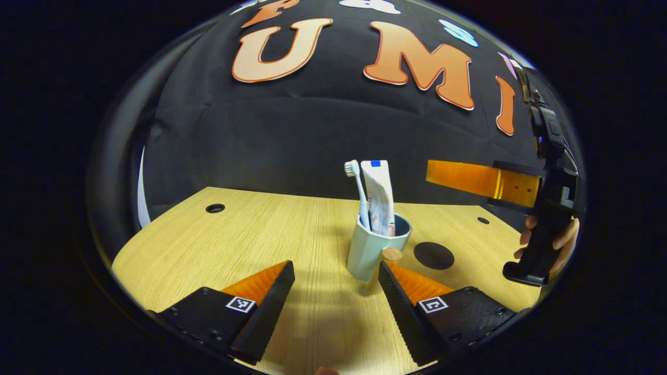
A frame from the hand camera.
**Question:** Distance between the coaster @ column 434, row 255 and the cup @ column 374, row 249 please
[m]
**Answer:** 0.167

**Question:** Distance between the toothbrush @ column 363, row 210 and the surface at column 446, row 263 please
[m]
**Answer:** 0.208

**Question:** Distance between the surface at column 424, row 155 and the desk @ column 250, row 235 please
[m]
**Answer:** 0.440

